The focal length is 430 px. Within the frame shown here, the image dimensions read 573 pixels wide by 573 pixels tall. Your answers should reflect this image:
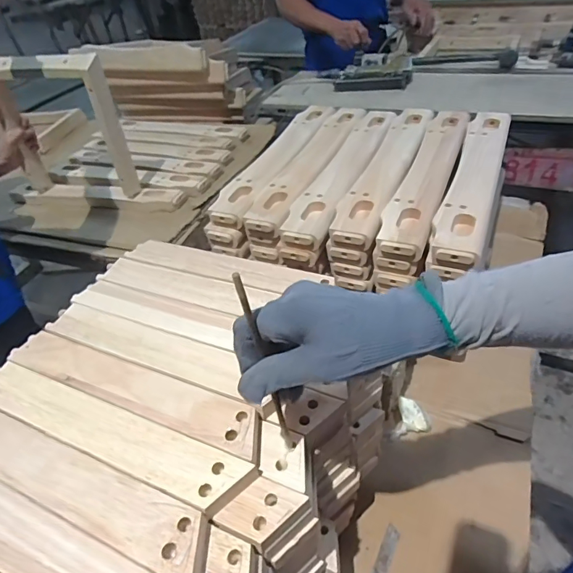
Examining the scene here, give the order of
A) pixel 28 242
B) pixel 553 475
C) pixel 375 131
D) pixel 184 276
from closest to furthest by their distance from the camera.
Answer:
pixel 184 276 → pixel 375 131 → pixel 28 242 → pixel 553 475

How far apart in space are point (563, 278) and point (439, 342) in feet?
0.326

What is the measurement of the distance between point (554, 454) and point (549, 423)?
4.13 inches

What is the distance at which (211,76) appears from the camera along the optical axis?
1399 millimetres

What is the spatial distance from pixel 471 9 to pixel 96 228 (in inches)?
66.58

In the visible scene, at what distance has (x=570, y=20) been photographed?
5.096 feet

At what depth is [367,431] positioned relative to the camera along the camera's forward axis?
0.526m

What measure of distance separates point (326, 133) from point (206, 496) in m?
0.799

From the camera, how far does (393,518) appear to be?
1.851 feet

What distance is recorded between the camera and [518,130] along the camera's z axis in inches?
42.49

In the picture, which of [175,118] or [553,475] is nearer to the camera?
[553,475]

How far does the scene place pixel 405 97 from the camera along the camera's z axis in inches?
43.51

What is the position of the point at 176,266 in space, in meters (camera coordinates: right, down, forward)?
(-0.138, -0.025, 0.539)

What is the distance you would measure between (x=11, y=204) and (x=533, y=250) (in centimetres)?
136.4

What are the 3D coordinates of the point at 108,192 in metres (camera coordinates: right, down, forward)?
(-0.448, -0.236, 1.087)

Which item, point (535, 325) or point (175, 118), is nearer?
point (535, 325)

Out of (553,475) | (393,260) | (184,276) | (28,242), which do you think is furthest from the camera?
(553,475)

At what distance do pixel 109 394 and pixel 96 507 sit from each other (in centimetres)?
10.3

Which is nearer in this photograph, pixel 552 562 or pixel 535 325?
pixel 535 325

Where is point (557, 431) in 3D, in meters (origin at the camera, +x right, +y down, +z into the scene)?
(0.855, 0.458, 1.357)

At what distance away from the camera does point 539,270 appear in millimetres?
291

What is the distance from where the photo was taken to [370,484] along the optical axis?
60.1 cm

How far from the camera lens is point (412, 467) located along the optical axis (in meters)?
0.612
